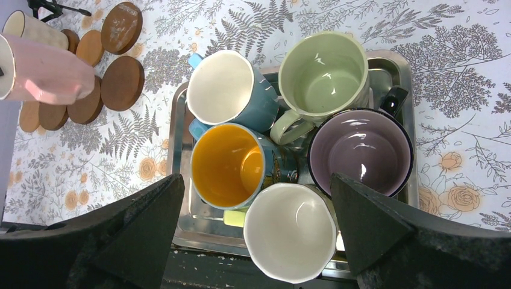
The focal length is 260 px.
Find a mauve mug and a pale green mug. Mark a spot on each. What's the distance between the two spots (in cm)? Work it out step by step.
Mauve mug: pixel (361, 147), depth ≈ 30.2 cm
Pale green mug: pixel (323, 72), depth ≈ 33.4 cm
Difference in the image plane ≈ 10.3 cm
Depth difference = 33.4 - 30.2 = 3.2 cm
Total distance = √(difference in the image plane² + depth difference²) = √(10.3² + 3.2²) = 10.8 cm
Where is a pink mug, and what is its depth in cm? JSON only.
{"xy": [47, 76], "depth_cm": 34.3}
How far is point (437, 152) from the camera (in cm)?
28.2
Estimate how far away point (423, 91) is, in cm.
29.5
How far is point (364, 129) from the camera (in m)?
0.267
